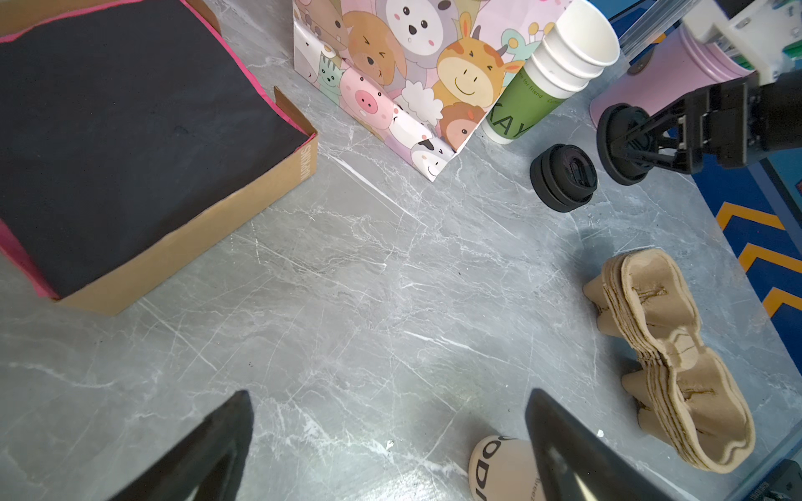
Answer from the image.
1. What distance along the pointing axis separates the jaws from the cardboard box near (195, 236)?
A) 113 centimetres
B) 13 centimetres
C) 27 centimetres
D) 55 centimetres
B
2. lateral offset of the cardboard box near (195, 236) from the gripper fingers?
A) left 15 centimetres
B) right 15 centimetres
A
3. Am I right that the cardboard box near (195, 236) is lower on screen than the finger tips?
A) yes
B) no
B
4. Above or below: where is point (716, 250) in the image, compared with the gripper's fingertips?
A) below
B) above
B
